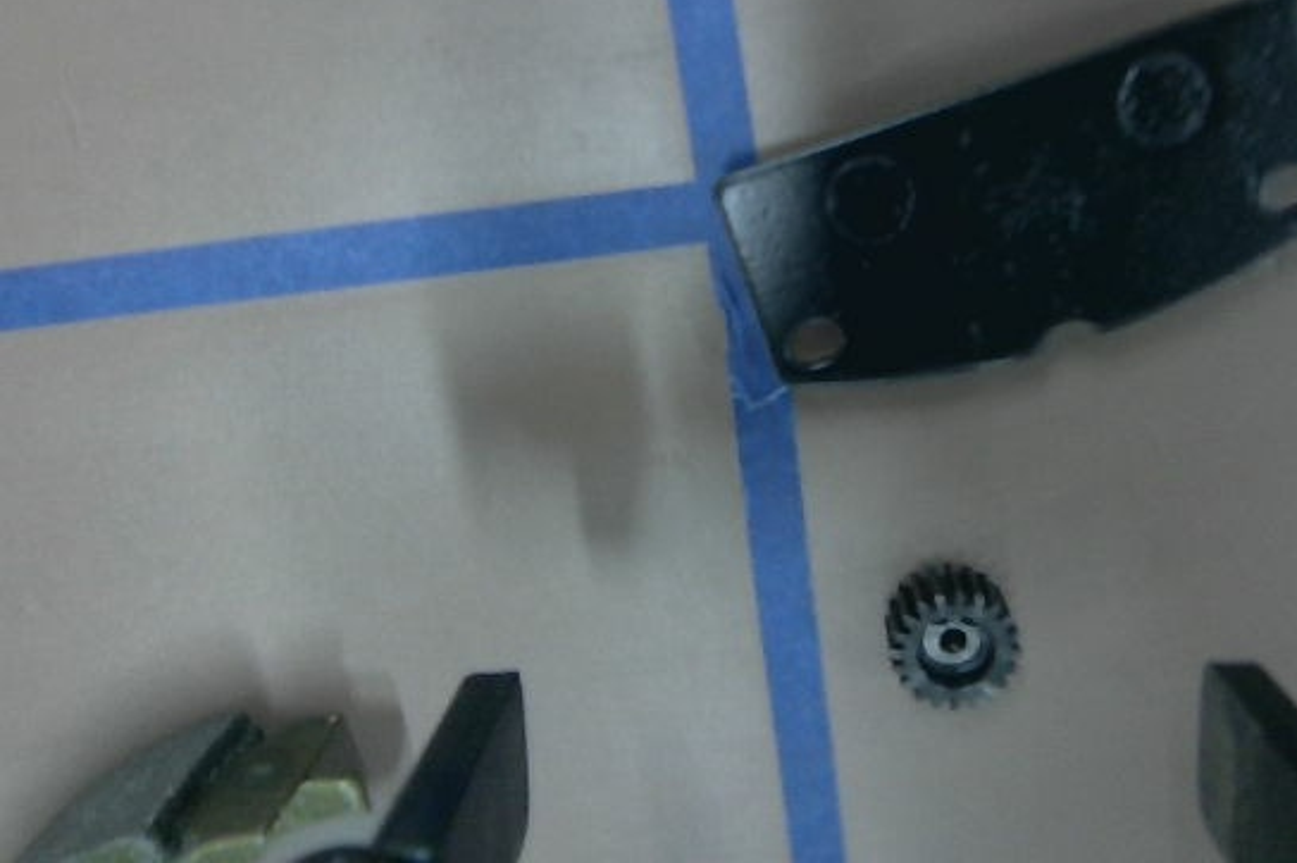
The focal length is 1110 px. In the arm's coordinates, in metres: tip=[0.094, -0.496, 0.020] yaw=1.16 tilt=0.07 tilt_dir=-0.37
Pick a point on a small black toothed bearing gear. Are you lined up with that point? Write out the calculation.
Small black toothed bearing gear: at (950, 630)
Where the gripper would land: (841, 593)
Gap right in the picture ≈ 0.018 m
Gap up in the picture ≈ -0.003 m
Picture right, in the arm's axes = (cos(yaw), sin(yaw)) = (cos(1.16), sin(1.16)) = (0.399, 0.917)
Picture up, in the arm's axes = (-sin(yaw), cos(yaw)) = (-0.917, 0.399)
Move = gap right × picture right + gap up × picture up = 0.018 × (0.399, 0.917) + (-0.003) × (-0.917, 0.399) = (0.010, 0.015) m
New position = tip + move = (0.094, -0.496) + (0.010, 0.015) = (0.104, -0.481) m
Distance to move = √(0.010² + 0.015²) = 0.018 m
Lined up (within 0.02 m)? 0.018 < 0.02, so yes
